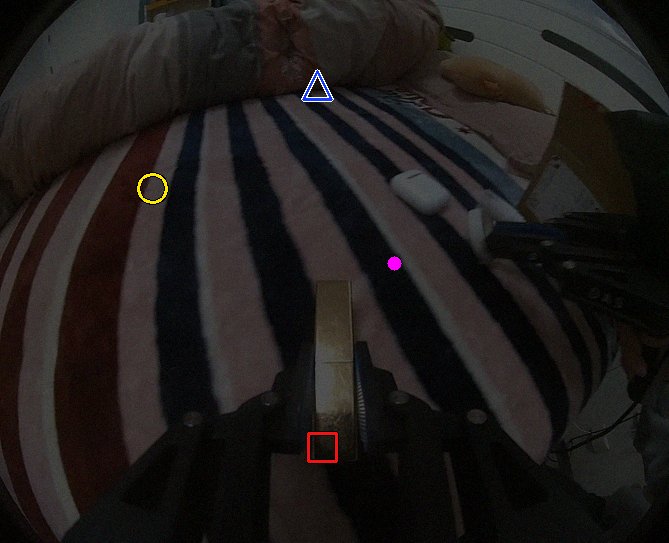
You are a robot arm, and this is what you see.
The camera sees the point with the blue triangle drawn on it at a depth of 42.6cm.
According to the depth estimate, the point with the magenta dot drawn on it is 17.5cm from the camera.
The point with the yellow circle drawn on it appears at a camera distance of 21.0cm.
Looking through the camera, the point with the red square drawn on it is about 9.1cm away.
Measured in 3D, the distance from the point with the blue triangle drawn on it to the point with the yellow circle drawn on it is 41.5cm.
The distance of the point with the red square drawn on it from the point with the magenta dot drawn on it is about 12.6cm.
